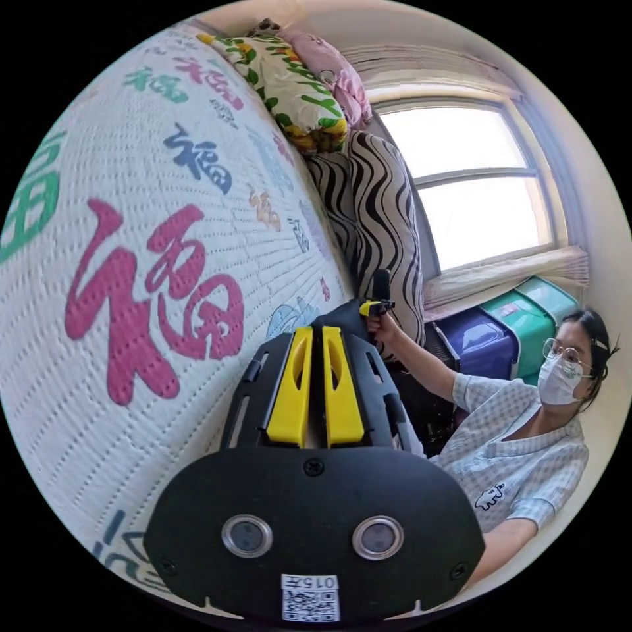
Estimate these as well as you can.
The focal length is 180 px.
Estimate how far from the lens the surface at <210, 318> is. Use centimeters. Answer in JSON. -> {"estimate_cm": 11.3}
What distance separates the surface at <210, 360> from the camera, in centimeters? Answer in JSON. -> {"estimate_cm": 10.6}
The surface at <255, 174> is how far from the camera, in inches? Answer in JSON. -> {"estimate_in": 8.4}
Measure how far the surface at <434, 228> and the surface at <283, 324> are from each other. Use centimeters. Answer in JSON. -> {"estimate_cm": 159.6}
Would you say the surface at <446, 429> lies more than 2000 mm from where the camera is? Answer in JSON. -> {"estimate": false}
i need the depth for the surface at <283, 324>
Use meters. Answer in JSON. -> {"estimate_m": 0.197}
